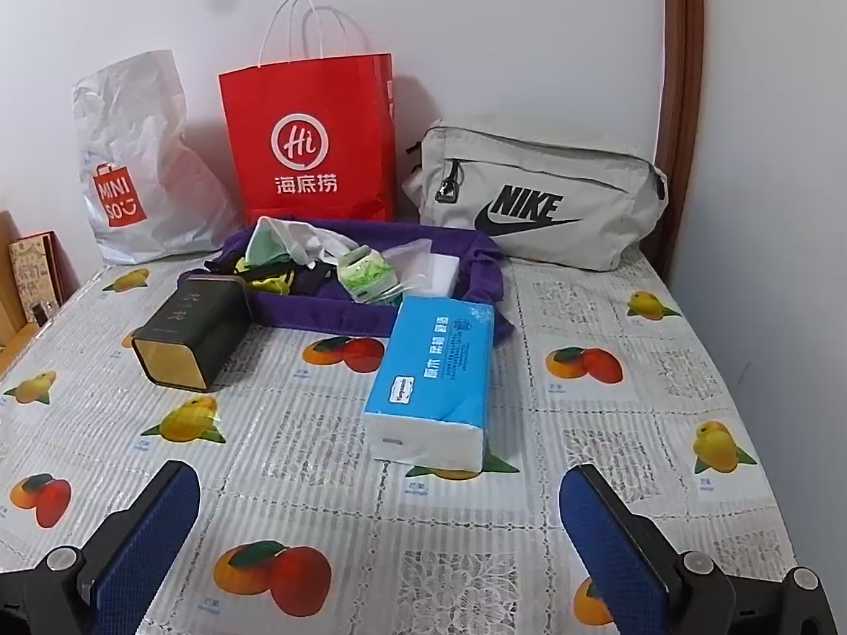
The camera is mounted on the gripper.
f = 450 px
- Can you estimate how wide the blue pack located at (x=435, y=376) actually is?
A. 0.9 inches
B. 6.9 inches
C. 1.7 inches
D. 3.4 inches
- D. 3.4 inches
